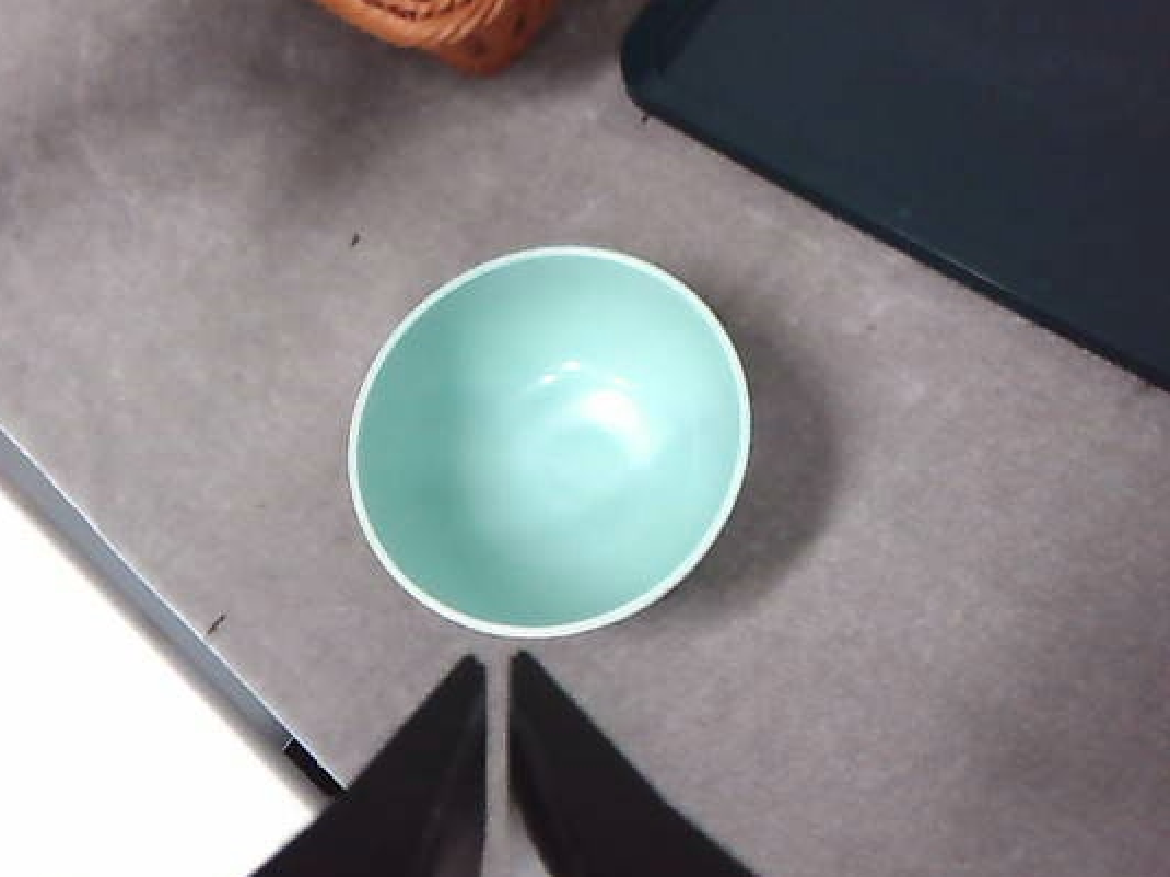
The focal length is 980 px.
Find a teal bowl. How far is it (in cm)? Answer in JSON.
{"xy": [552, 438], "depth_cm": 34.4}
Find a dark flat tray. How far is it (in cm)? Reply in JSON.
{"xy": [934, 125], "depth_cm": 33.9}
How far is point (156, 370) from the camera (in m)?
0.407
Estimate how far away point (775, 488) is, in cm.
32.0
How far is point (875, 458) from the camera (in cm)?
31.3
